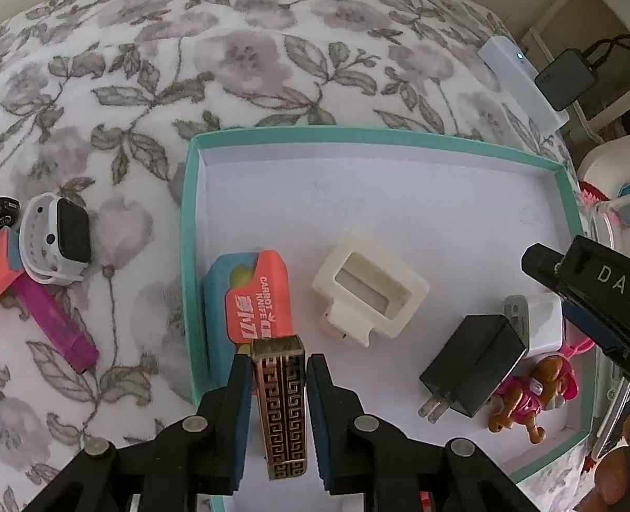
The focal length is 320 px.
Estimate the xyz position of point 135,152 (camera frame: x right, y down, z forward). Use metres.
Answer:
(-0.114, -0.070, 0.177)

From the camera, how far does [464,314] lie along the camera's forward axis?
0.190 metres

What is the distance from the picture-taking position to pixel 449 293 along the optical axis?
19.1 centimetres

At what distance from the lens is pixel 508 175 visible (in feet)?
0.739

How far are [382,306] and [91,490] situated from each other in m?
0.147

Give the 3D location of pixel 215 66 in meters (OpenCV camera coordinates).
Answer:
(-0.069, -0.143, 0.201)

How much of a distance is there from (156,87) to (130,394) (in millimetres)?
209

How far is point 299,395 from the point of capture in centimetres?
11.6

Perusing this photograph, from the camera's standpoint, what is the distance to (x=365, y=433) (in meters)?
0.075

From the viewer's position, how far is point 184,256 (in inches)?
5.61

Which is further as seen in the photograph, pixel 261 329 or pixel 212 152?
pixel 212 152

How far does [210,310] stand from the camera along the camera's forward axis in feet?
0.480

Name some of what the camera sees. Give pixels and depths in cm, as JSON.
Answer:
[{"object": "white watch", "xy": [56, 239], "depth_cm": 12.8}, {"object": "teal box", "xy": [187, 258], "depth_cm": 14.4}, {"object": "carrot knife card", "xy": [259, 297], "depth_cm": 14.8}, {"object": "floral blanket", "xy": [69, 96], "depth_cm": 17.6}, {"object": "gold patterned bar", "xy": [280, 419], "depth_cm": 11.5}]

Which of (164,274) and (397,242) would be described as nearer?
(164,274)

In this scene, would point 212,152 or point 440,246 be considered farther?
point 440,246

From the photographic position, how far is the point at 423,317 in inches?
7.27

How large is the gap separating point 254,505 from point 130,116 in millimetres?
264
